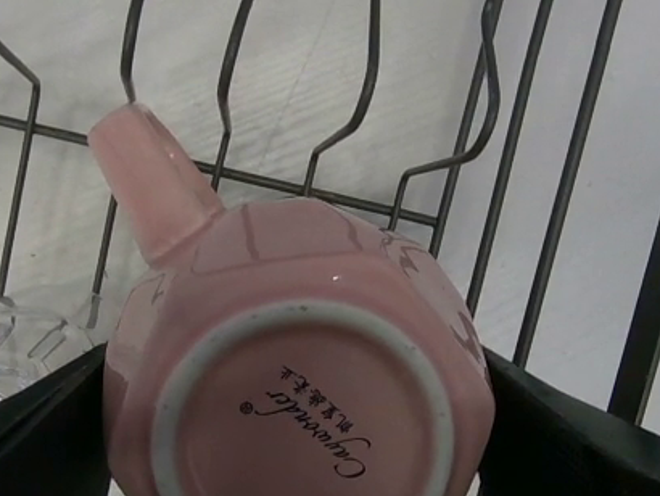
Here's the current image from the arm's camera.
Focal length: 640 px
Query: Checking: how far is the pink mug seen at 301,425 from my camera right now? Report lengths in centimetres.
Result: 9.6 centimetres
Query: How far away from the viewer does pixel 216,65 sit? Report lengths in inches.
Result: 8.9 inches
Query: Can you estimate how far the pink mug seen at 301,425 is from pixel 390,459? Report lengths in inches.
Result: 0.6 inches
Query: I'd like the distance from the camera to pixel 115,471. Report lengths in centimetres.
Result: 9.8 centimetres
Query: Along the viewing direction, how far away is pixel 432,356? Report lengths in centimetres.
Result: 9.6 centimetres
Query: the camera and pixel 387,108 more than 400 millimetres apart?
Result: no
